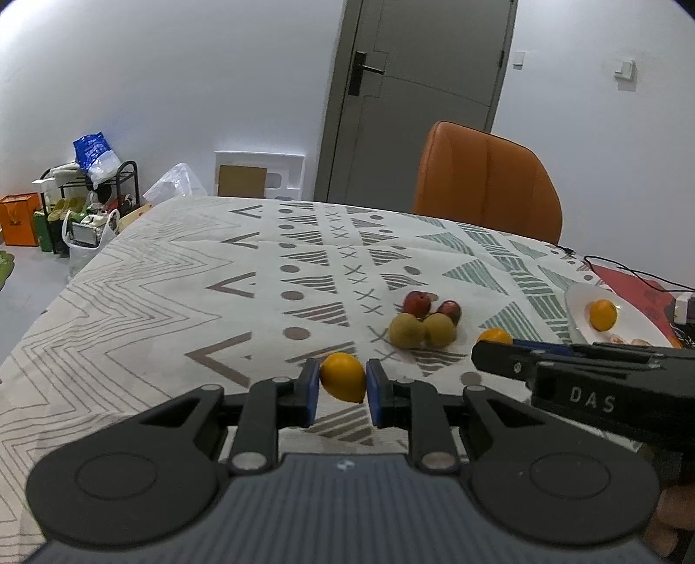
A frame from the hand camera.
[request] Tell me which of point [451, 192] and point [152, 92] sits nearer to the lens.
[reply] point [451, 192]
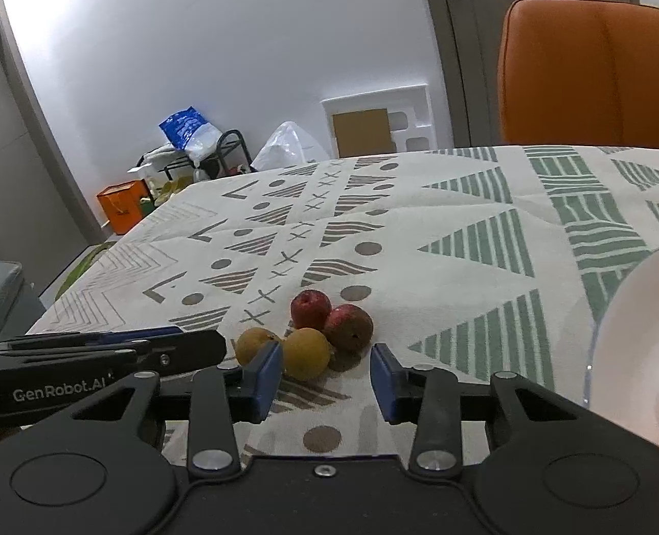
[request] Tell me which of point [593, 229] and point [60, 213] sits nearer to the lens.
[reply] point [593, 229]
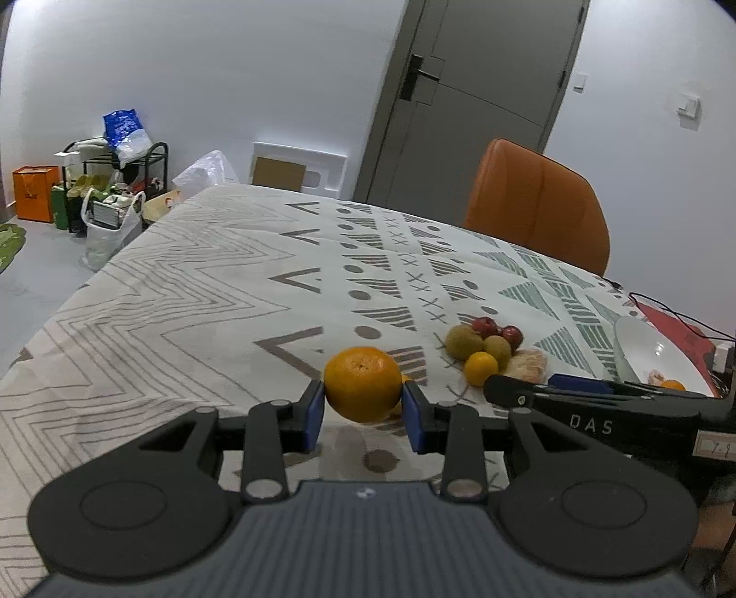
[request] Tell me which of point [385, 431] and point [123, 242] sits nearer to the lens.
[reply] point [385, 431]
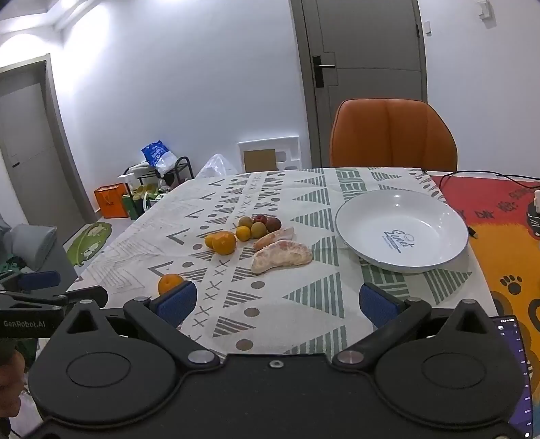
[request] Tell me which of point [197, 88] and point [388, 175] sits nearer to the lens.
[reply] point [388, 175]
